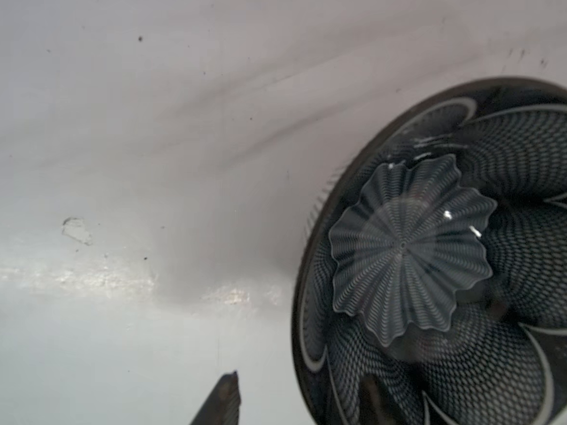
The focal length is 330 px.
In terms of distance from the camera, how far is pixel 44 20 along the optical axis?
99 mm

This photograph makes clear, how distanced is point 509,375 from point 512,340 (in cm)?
1.2

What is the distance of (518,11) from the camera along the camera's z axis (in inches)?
5.04

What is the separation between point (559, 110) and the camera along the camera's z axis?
0.285 ft

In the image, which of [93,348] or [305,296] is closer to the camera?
[305,296]

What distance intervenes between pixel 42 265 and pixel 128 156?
1.82 inches

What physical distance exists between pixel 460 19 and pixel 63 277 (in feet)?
0.567

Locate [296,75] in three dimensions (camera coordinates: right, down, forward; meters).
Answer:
(0.005, -0.046, 0.117)

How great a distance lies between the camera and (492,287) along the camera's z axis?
0.128 m

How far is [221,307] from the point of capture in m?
0.133

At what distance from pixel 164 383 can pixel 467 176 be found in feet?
0.470

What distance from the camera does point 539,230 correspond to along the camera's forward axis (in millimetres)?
115

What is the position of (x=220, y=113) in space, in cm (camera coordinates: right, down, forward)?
(-2.2, -3.2, 11.5)

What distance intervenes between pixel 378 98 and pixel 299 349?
92 mm

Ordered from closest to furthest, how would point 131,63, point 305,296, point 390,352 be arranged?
point 305,296 < point 131,63 < point 390,352

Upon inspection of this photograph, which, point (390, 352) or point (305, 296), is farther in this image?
point (390, 352)

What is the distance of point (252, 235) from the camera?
0.420ft

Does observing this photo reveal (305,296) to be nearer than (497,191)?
Yes

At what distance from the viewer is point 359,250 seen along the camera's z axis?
0.424 feet

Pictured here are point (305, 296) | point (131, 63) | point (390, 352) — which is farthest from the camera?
point (390, 352)

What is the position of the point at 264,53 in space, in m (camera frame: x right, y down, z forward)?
(-0.006, -0.051, 0.113)

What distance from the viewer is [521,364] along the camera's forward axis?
11.6 cm

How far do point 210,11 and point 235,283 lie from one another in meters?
0.091
